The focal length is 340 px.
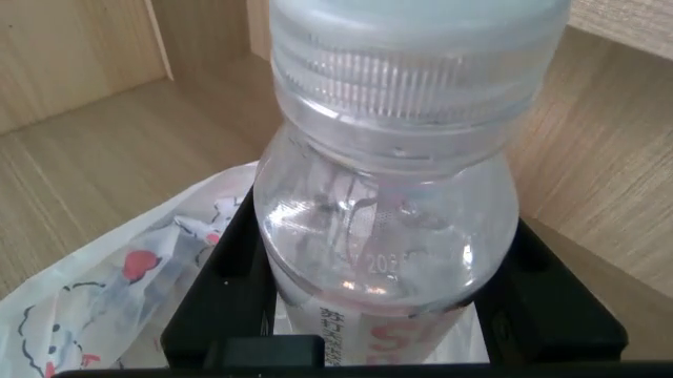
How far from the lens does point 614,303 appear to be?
300 millimetres

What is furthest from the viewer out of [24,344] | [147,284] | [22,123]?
[22,123]

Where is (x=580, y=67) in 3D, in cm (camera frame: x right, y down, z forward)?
(19.2, -9.3, 26.4)

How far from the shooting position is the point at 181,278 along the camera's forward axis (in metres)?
0.262

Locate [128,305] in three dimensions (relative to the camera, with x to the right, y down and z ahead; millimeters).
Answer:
(-142, 82, 239)

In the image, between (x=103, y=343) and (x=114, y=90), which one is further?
(x=114, y=90)

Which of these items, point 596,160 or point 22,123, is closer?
point 596,160

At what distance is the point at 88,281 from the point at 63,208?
164mm

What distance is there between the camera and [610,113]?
0.264m

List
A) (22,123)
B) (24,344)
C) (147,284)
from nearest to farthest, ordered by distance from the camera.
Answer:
(24,344)
(147,284)
(22,123)

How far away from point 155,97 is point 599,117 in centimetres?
49.4

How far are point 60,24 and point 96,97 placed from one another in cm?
9.1

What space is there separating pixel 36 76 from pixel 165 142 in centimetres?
15.9

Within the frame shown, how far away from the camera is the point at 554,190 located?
1.079 feet

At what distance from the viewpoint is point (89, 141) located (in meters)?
0.402

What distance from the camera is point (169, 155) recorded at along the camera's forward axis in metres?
0.390

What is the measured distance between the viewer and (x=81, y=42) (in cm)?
40.3

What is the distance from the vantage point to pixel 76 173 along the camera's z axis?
14.50 inches

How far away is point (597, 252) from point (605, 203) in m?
0.059

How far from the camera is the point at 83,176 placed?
36.6 cm

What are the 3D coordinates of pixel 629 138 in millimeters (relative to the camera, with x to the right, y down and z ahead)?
(229, -38, 263)

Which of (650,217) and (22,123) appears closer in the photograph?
(650,217)

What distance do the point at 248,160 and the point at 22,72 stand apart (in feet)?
0.872
